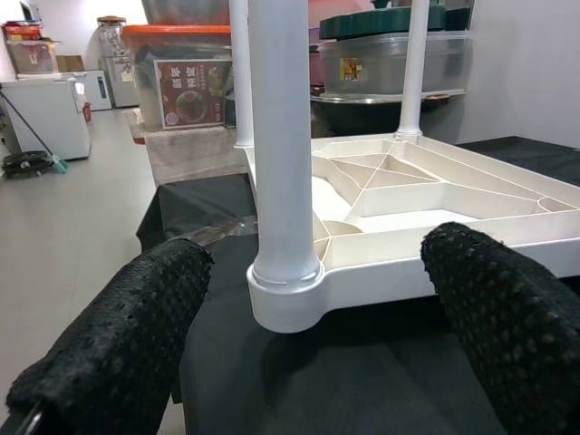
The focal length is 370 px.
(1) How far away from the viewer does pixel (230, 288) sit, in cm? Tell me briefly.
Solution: 34.0 cm.
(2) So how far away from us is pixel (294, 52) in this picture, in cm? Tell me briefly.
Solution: Approximately 20.3 cm.
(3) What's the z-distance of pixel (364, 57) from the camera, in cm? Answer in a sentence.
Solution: Its depth is about 91.2 cm.
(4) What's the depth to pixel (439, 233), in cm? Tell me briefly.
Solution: Maybe 10.1 cm.
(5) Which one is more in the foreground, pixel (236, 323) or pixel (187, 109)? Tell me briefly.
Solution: Should be pixel (236, 323).
